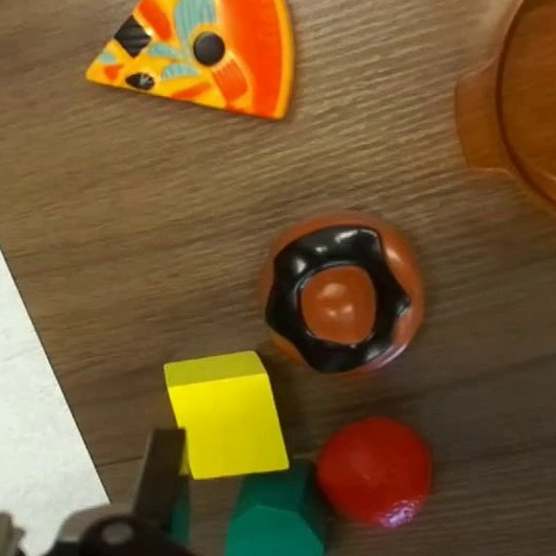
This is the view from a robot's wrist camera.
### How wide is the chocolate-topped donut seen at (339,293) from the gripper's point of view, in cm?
5.4

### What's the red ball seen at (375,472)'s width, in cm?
4.3

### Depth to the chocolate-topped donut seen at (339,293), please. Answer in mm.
261

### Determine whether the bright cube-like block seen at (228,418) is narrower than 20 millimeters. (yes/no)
No

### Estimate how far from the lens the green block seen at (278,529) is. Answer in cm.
28.4

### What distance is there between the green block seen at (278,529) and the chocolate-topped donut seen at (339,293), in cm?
9.1

